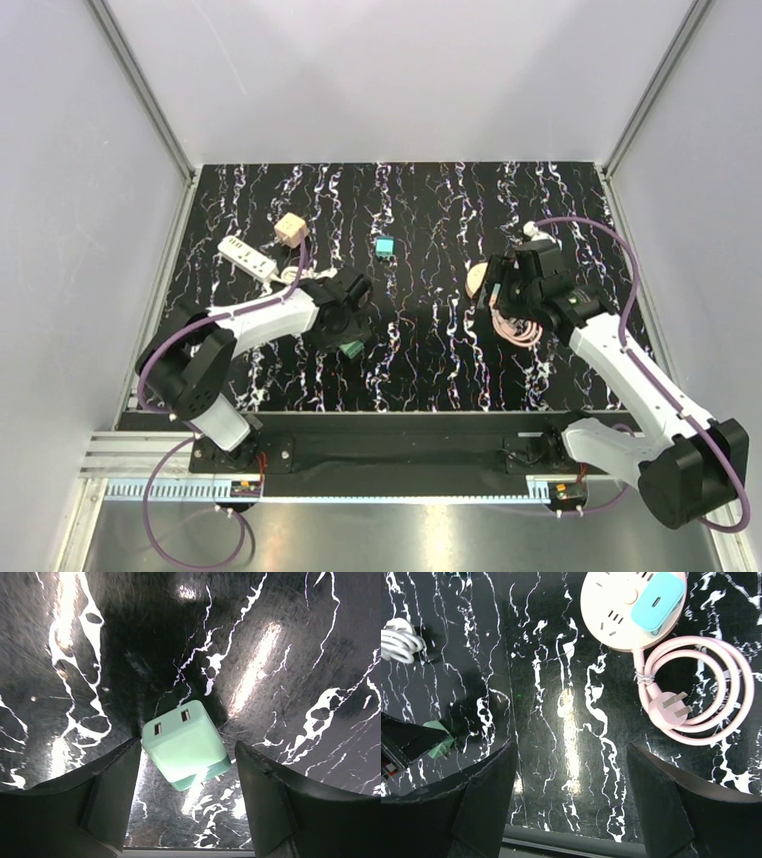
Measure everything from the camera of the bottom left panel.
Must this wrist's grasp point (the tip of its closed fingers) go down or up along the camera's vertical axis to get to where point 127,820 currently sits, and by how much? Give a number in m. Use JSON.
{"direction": "down", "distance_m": 0.035}

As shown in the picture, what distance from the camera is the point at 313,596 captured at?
120 mm

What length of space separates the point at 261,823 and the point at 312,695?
0.324 ft

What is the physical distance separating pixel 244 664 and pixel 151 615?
0.192 feet

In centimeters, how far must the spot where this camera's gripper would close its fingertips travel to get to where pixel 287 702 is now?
7.4

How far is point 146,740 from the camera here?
130 mm

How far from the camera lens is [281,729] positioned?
17.0 cm

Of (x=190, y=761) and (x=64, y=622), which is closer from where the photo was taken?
(x=64, y=622)

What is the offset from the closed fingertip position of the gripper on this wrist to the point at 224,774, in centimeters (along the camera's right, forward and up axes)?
(2.8, 3.7, -2.7)

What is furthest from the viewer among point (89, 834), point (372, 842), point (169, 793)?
point (169, 793)

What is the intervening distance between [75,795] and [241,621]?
110 millimetres

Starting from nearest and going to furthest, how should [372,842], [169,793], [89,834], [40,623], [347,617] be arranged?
[372,842]
[89,834]
[40,623]
[347,617]
[169,793]

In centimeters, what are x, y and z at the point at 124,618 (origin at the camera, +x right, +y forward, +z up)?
(-3.3, 11.2, 4.8)

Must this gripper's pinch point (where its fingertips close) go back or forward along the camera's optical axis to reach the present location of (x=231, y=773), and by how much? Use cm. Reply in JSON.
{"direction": "forward", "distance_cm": 3.8}

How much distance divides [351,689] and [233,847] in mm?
203

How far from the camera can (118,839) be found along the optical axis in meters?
0.107

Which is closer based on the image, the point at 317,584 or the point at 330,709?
the point at 317,584

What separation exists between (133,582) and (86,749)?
103mm

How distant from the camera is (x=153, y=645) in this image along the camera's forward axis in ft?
0.398

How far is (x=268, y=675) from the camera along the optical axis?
0.143 meters

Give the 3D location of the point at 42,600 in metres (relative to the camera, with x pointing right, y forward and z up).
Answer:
(-0.066, 0.102, 0.052)

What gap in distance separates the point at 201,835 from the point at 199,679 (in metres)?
0.171

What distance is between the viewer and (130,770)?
0.411 feet

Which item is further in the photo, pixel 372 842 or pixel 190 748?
pixel 190 748

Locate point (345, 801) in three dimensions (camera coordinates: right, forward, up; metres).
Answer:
(0.031, 0.046, -0.017)

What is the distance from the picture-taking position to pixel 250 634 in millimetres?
126

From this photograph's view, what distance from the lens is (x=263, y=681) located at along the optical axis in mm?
144
